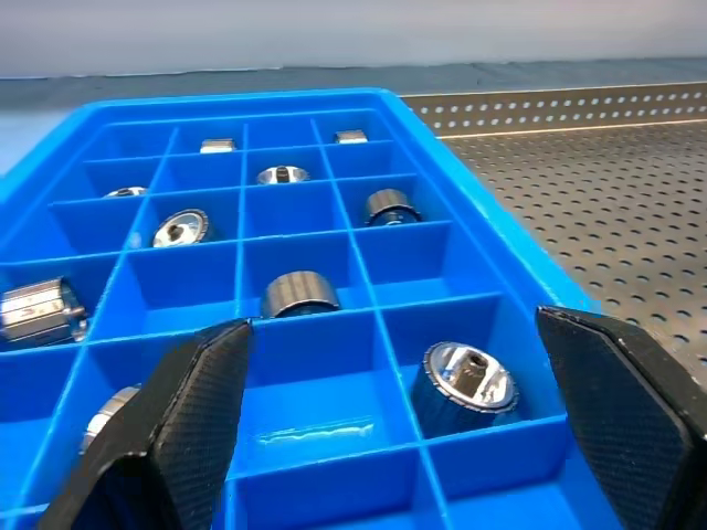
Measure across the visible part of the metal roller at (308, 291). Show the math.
Actual span ≈ 2.9 cm
Edges: (263, 297), (334, 289)
Span in the image = √((334 - 263)² + (297 - 289)²) = 71 px
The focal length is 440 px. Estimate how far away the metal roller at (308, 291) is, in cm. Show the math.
Distance = focal length · actual span / span in the image = 440 · 2.9 / 71 = 18.0 cm
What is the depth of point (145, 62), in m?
0.59
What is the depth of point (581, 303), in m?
0.14
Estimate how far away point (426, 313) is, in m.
0.17
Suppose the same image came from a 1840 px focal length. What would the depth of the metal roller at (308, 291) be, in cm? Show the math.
Distance = focal length · actual span / span in the image = 1840 · 2.9 / 71 = 75.2 cm
